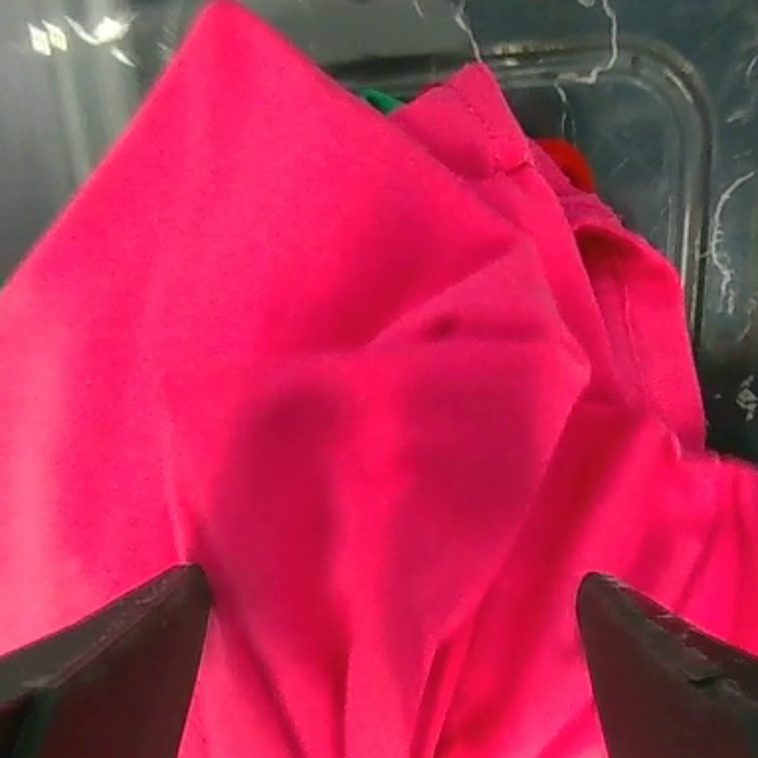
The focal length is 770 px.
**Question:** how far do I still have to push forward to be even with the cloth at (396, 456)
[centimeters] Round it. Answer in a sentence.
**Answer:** To be level with the cloth at (396, 456), the gripper must still advance 2 centimeters.

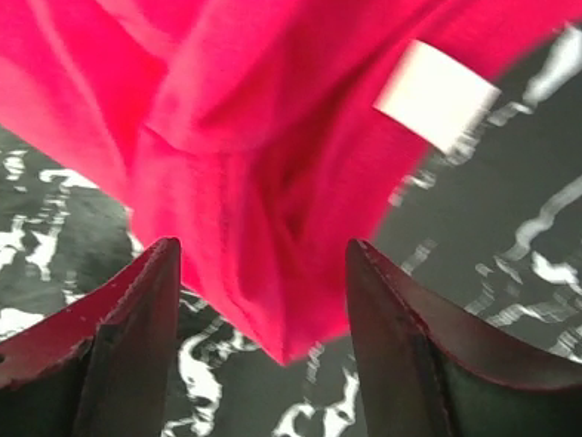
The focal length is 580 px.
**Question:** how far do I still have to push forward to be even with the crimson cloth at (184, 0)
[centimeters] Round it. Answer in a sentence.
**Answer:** To be level with the crimson cloth at (184, 0), the gripper must still advance 7 centimeters.

